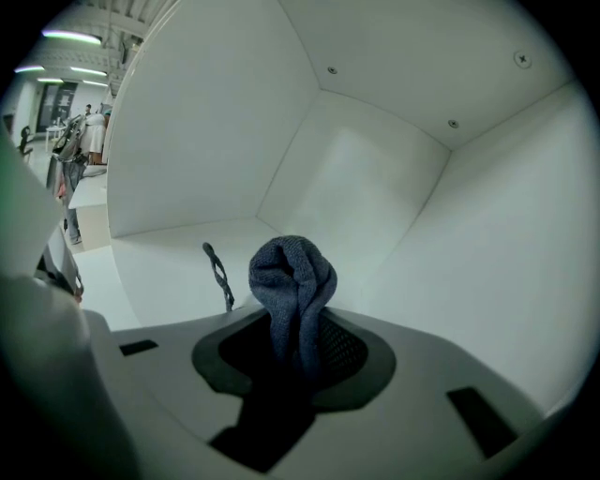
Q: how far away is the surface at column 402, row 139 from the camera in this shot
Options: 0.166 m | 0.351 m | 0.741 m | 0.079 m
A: 0.166 m
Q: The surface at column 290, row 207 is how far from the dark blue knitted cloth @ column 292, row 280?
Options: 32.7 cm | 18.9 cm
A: 18.9 cm
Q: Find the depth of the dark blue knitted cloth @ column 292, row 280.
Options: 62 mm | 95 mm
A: 95 mm
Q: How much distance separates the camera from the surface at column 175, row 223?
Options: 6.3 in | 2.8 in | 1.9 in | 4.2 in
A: 6.3 in
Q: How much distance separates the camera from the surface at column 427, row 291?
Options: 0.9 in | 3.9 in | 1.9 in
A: 3.9 in
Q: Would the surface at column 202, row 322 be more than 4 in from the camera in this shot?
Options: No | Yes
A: No
